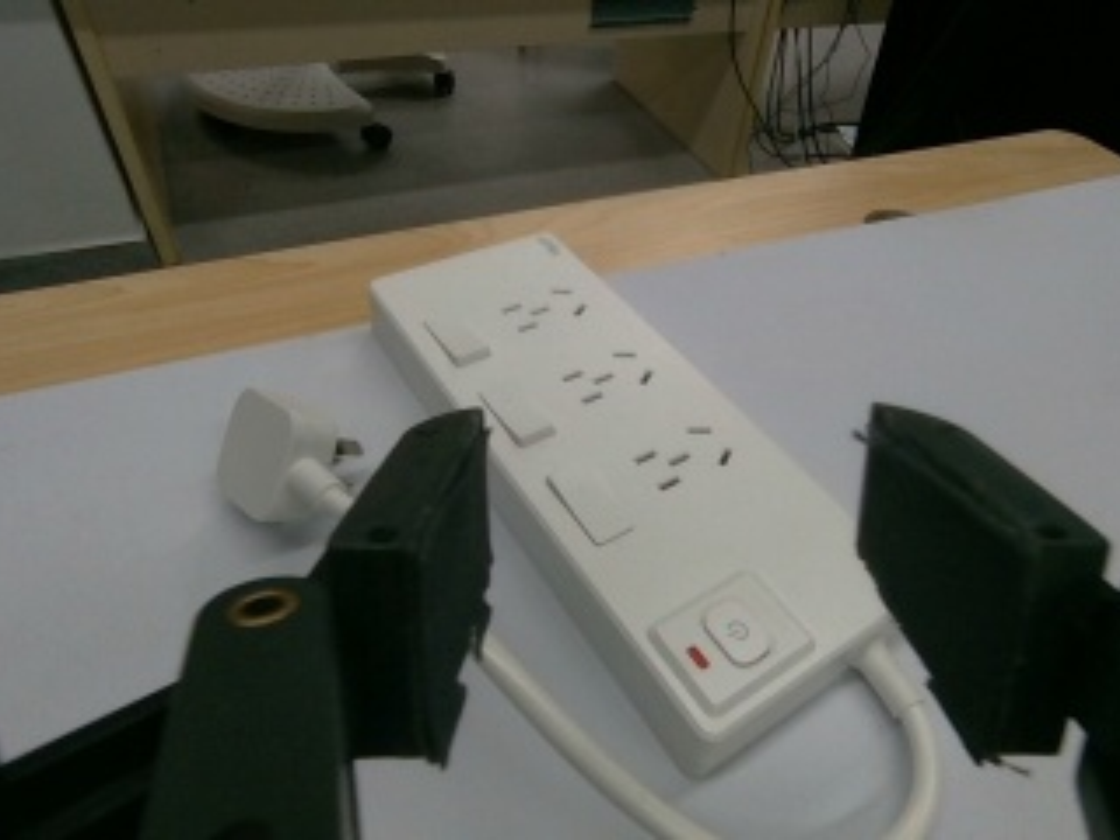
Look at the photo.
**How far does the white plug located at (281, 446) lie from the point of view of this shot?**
Approximately 225 mm.

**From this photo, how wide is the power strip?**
Approximately 87 mm.

